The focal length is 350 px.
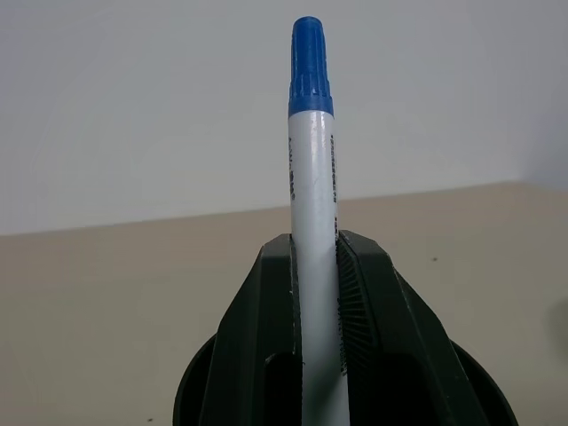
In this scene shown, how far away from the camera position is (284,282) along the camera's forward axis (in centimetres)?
6.7

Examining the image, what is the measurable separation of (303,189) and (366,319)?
0.134 feet

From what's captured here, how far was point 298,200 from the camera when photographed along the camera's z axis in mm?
92

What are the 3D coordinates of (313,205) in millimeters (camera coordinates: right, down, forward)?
(8, -3, 90)

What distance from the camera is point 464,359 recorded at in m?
0.072

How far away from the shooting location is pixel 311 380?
0.080 m

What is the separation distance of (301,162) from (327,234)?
2.1cm

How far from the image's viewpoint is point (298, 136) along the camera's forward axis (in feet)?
0.311

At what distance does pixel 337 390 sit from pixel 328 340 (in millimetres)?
11

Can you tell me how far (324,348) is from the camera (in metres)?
0.082

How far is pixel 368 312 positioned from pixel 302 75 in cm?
6.7

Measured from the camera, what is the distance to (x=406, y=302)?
65 mm

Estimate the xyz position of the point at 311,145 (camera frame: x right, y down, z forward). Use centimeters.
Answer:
(0.7, -1.9, 9.4)

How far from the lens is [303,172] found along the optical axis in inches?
3.67

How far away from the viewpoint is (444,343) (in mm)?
60

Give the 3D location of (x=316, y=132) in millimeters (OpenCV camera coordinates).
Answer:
(9, -22, 94)

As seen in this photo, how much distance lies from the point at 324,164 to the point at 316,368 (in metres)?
0.051

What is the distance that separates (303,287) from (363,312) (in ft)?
0.078
